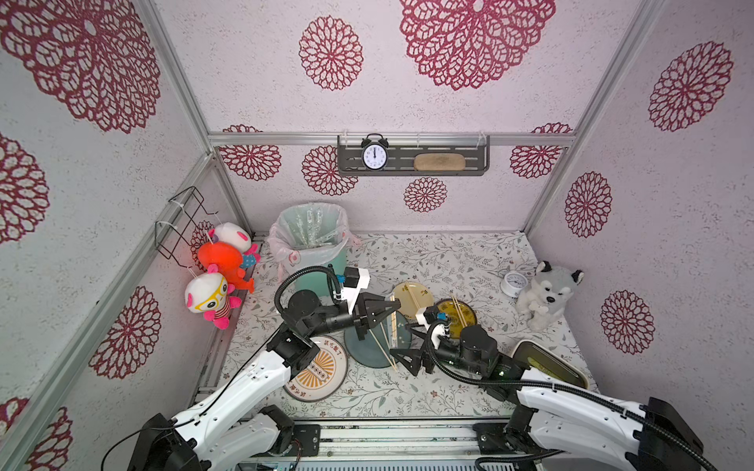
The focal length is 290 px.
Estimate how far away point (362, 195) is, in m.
1.142
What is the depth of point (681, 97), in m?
0.647
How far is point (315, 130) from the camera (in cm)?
94.1
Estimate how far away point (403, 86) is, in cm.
84.4
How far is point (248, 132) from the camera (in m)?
0.945
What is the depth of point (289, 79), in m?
0.829
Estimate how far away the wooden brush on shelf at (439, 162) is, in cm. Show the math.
Endpoints: (413, 162), (465, 162)
Actual span ≈ 16.7 cm
Span in pixels = 465 − 413 = 52 px
Depth = focal length × actual span / span in pixels = 290 × 16.7 / 52 = 93.1 cm
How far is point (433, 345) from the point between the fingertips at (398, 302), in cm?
12.9
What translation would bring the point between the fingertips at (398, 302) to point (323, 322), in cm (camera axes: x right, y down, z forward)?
-15.4, 3.3, -3.8
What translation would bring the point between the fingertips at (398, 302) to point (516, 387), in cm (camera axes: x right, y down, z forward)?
21.9, 15.2, -6.9
